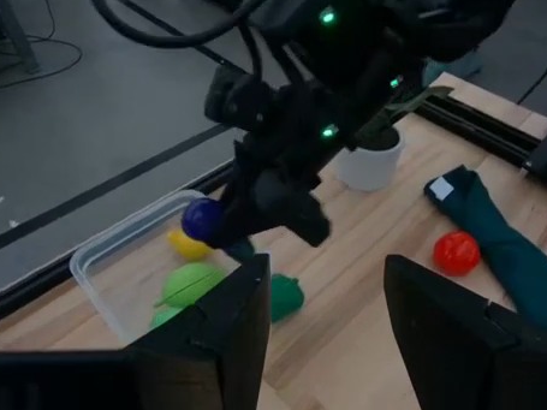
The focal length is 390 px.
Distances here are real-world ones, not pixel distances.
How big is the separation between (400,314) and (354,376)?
0.358 metres

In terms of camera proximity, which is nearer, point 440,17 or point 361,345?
point 440,17

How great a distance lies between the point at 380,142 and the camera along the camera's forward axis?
22.68 inches

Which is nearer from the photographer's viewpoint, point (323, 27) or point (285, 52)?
point (323, 27)

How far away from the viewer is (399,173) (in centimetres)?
62.8

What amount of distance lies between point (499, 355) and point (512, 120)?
2.688ft

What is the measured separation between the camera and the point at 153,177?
6.119 feet

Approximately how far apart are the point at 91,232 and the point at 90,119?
836 mm

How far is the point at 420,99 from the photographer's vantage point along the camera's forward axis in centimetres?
48.7

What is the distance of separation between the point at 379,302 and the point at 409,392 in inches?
4.18

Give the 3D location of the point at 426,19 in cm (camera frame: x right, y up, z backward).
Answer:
(10.1, 12.3, -25.3)

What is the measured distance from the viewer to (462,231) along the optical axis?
54.3 centimetres

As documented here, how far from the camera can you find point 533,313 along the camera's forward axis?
44.7cm

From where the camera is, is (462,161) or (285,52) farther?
(462,161)

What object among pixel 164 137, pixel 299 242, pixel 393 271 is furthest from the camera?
pixel 164 137

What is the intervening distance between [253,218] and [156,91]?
2279 millimetres

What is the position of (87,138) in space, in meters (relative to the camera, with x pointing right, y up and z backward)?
(-0.962, 0.342, -2.062)

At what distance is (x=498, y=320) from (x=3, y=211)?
79.91 inches

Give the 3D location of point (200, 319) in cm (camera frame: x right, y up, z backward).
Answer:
(-1.3, -2.0, -6.9)

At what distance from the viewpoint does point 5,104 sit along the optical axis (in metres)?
2.255

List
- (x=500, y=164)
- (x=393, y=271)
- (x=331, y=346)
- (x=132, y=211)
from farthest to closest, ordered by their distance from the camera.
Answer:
(x=132, y=211) → (x=500, y=164) → (x=331, y=346) → (x=393, y=271)

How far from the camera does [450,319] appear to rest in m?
0.069

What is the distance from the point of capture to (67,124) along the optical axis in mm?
2141
